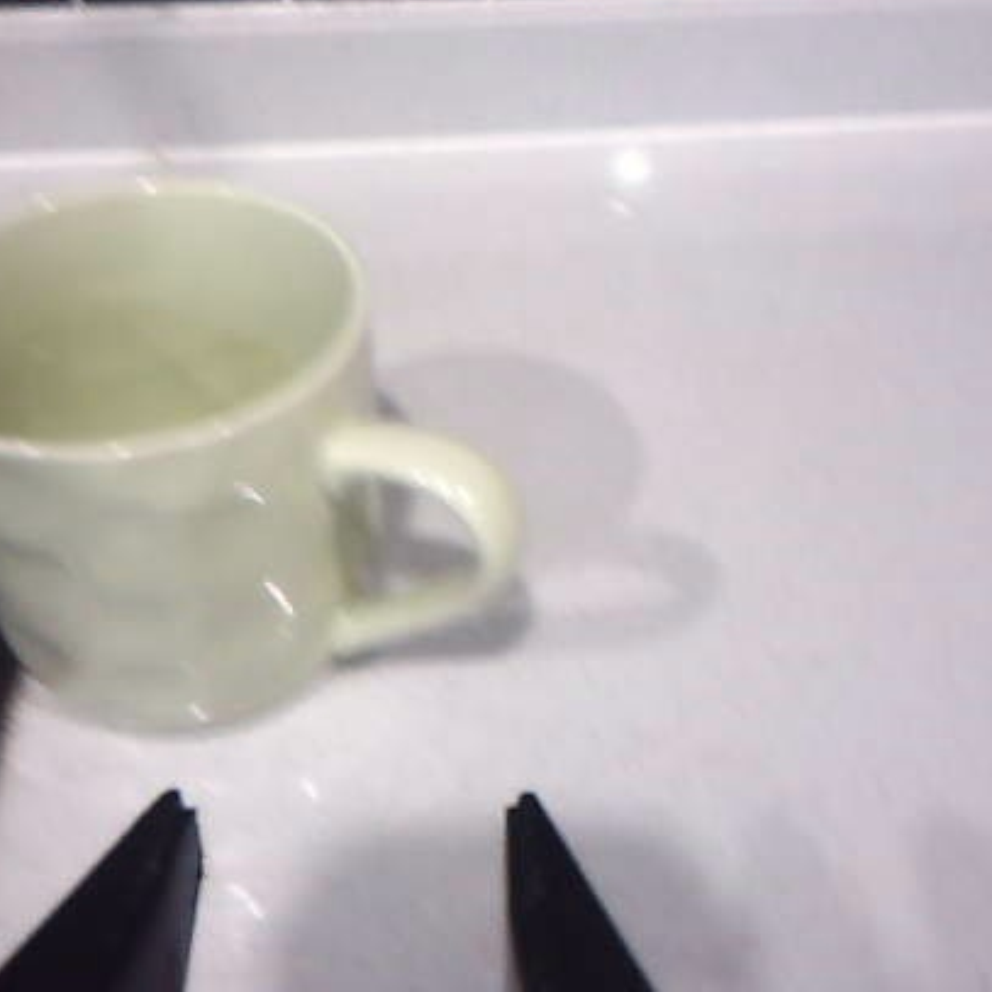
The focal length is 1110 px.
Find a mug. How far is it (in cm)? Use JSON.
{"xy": [142, 457], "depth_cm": 18.0}
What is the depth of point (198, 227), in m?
0.249
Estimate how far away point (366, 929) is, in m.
0.210
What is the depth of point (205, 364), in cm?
26.4
